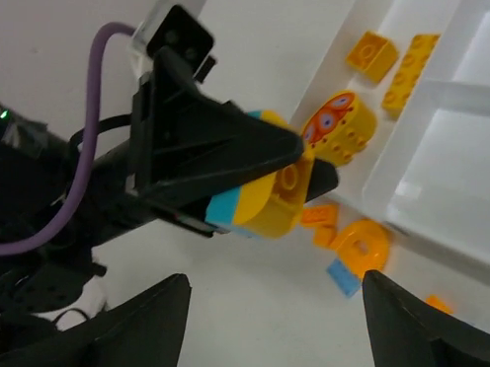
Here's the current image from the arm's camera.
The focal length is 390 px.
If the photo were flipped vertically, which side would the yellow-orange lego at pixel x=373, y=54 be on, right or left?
Right.
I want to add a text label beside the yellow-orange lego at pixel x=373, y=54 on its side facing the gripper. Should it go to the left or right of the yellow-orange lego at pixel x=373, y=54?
Left.
